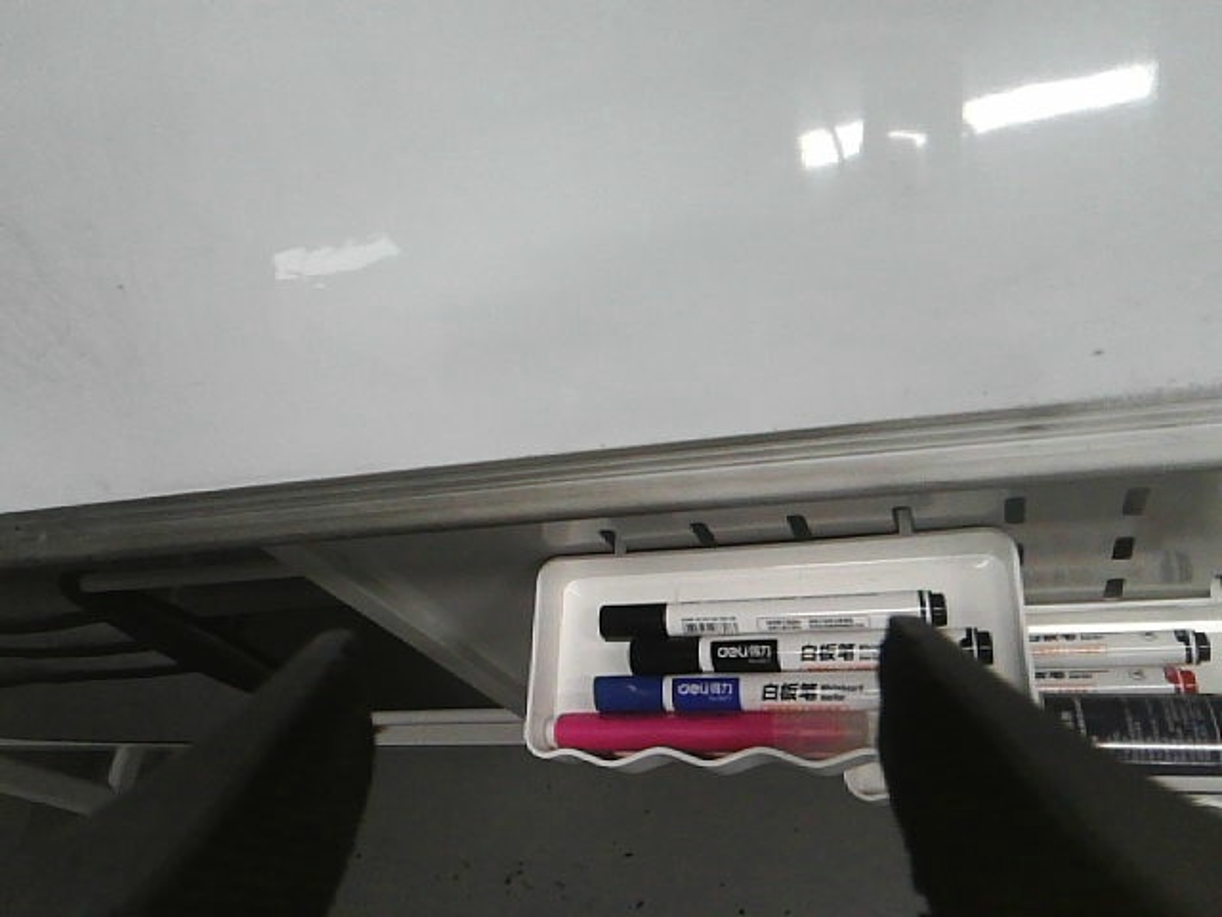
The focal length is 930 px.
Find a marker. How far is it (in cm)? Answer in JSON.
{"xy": [799, 612], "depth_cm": 38.7}
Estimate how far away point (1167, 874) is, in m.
0.063
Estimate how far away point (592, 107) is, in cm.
23.2
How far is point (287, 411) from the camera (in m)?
0.289
